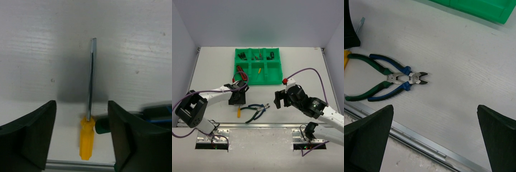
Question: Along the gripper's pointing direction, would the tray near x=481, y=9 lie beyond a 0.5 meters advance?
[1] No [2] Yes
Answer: 1

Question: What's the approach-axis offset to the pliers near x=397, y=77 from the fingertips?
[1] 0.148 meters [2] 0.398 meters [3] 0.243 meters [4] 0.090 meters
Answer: 1

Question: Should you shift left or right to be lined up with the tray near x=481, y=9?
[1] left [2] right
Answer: 2

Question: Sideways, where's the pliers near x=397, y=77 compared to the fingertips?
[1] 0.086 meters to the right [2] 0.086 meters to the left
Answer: 2

